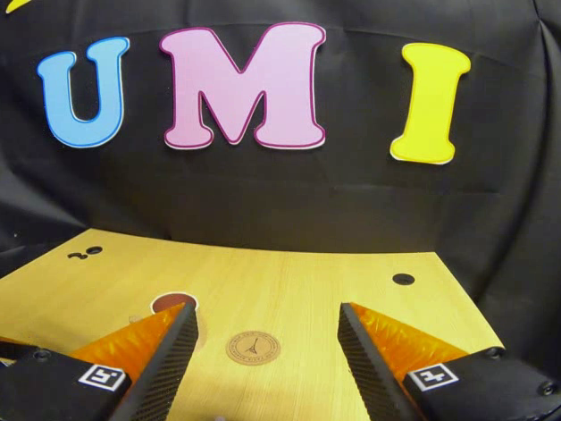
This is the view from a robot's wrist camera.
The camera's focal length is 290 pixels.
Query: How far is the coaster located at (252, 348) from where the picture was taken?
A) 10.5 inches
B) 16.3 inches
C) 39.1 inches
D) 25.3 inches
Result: B)
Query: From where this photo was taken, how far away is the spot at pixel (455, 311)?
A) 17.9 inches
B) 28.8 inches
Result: A)
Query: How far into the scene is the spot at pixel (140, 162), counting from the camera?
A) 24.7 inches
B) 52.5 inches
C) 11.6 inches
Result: A)
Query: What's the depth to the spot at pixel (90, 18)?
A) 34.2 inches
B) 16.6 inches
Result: B)
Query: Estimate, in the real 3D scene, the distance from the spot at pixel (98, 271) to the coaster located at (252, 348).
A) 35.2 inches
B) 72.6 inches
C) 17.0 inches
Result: C)
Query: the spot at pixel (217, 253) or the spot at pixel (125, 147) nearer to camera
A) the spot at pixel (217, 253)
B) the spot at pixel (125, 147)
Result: B)
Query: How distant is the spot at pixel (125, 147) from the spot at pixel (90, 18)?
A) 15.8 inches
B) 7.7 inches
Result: A)
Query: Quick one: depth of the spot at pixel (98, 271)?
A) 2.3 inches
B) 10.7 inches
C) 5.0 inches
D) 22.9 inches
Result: D)
